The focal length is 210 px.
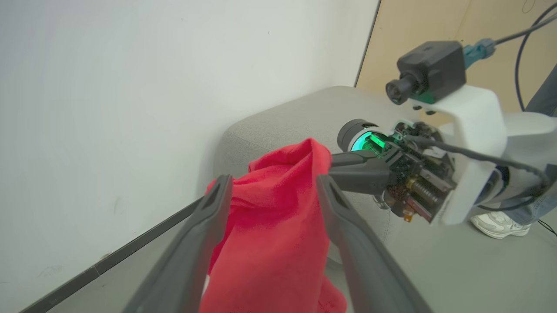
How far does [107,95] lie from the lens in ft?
1.341

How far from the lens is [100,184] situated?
459 millimetres

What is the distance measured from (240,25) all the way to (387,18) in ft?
4.368

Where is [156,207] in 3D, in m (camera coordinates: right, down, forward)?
(-0.352, 0.172, 0.615)

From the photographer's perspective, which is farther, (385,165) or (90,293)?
(90,293)

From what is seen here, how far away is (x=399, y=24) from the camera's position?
4.701ft

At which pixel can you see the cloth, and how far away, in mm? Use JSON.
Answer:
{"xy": [270, 226], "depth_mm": 131}

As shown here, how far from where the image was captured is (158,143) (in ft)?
1.781

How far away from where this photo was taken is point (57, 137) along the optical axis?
36.5 cm

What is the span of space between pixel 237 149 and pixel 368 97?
0.693 meters

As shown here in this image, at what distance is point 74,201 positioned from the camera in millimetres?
426

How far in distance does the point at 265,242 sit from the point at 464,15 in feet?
5.948

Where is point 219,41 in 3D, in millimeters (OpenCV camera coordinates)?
(-156, -294, 578)

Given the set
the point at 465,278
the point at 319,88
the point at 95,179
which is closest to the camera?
the point at 95,179

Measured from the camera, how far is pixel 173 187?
0.641 meters

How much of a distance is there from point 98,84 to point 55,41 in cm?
8.8

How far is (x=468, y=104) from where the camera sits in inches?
5.05
